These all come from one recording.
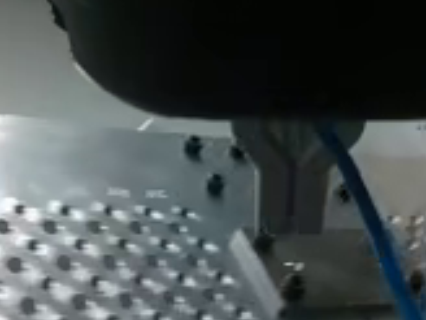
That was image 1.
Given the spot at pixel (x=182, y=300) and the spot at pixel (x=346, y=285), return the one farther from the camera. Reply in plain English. The spot at pixel (x=346, y=285), it's more distant.
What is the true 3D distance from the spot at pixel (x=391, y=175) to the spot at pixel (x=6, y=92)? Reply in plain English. Around 49 inches.
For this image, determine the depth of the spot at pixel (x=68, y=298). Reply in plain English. Roughly 12 inches.
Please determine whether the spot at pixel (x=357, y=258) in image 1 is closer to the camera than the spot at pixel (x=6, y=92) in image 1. yes
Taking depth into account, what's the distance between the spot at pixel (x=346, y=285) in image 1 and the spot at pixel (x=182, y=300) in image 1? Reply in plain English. 4 inches or so.
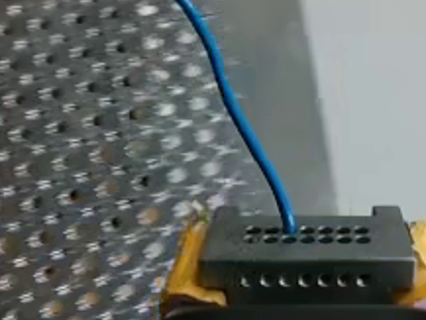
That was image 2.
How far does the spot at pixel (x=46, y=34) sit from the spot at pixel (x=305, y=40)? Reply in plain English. Best guess: 6 inches.
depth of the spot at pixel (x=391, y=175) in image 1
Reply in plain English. The camera is 19 inches from the spot at pixel (x=391, y=175) in image 1.
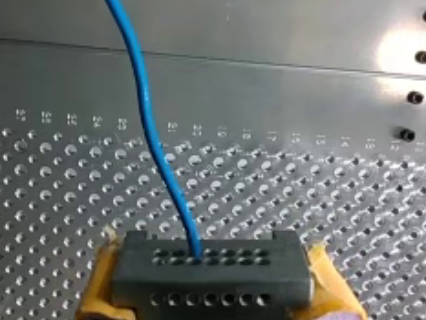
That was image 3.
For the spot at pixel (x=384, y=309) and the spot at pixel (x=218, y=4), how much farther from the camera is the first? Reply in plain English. Something like 3 inches.
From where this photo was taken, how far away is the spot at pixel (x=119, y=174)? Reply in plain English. I'd estimate 18 inches.
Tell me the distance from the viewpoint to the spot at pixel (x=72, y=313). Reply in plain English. 19 inches.
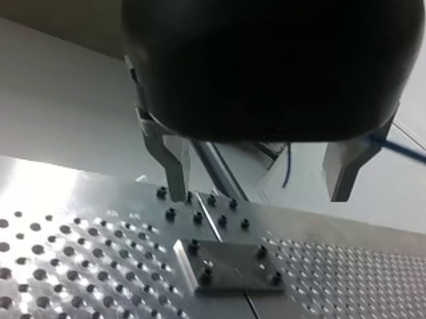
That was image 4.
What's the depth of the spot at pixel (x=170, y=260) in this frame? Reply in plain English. That's 12 inches.
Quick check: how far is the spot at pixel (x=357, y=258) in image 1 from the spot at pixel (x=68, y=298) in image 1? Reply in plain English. Around 6 inches.
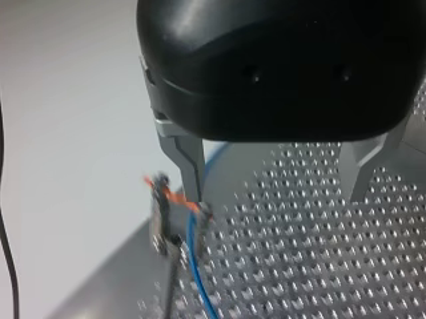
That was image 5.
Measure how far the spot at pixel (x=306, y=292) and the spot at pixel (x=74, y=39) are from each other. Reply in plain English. Best guess: 17 inches.
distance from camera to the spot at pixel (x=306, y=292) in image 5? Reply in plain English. 14 inches.
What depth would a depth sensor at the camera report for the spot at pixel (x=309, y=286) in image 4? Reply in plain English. I'd estimate 15 inches.
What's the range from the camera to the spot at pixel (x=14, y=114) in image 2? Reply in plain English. Around 14 inches.
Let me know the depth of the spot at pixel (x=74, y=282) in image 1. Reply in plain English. Roughly 12 inches.
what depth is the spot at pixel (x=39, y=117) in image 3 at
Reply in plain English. Maybe 17 inches.
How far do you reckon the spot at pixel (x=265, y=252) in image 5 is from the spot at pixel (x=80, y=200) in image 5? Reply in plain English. That's roughly 7 inches.
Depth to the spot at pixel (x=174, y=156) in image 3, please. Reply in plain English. The camera is 18 inches from the spot at pixel (x=174, y=156) in image 3.
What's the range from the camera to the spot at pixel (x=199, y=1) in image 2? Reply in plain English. I'd say 14 inches.
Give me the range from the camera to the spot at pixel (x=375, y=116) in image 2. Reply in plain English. Close to 14 inches.
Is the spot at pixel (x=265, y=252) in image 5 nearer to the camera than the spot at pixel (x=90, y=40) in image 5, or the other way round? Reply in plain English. The spot at pixel (x=265, y=252) in image 5 is closer.
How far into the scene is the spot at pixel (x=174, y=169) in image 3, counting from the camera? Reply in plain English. Looks like 18 inches.
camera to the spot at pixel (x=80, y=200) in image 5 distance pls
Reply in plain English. 15 inches from the camera.
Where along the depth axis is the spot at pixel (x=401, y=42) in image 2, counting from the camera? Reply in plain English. That's 14 inches.
